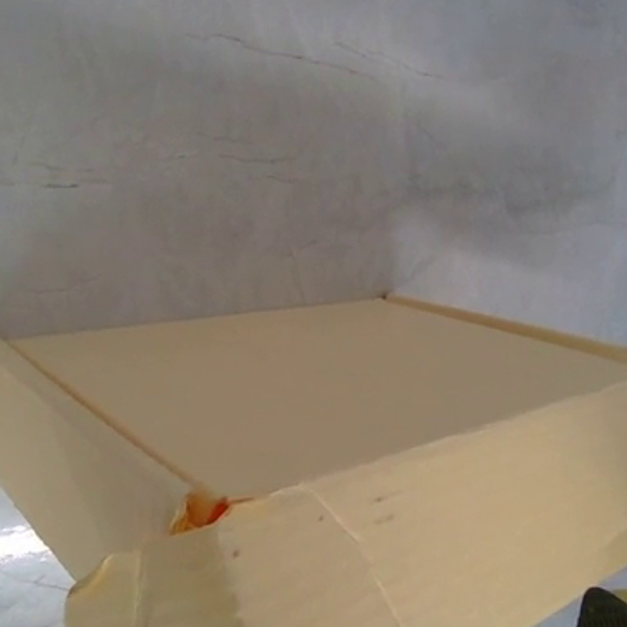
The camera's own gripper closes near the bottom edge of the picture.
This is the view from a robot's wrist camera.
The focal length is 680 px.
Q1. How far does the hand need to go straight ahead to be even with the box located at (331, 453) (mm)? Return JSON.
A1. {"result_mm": 30}

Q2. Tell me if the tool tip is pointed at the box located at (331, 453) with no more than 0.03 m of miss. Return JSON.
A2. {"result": true}

